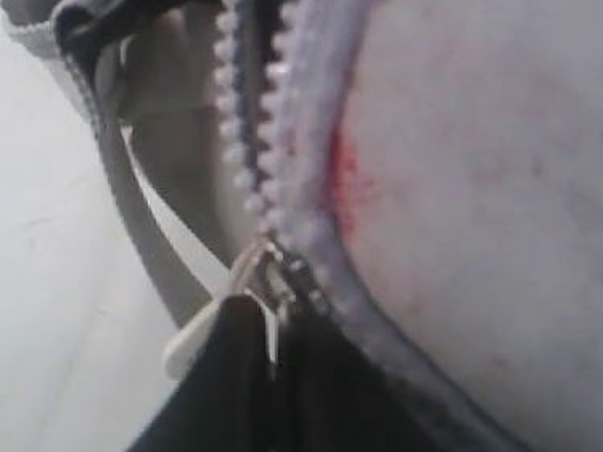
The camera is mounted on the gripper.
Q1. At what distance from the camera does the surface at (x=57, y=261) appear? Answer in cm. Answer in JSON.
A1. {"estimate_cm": 26.5}

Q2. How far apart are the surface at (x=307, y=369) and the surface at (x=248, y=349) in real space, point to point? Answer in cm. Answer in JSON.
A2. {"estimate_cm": 0.9}

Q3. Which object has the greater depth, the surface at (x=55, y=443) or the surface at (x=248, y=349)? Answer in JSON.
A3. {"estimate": "surface at (x=55, y=443)"}

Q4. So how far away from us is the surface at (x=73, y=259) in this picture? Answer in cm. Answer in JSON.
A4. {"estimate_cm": 26.4}

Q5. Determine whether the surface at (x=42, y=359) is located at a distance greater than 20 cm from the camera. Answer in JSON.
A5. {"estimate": true}

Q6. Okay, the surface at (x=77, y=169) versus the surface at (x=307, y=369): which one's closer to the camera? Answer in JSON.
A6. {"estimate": "surface at (x=307, y=369)"}

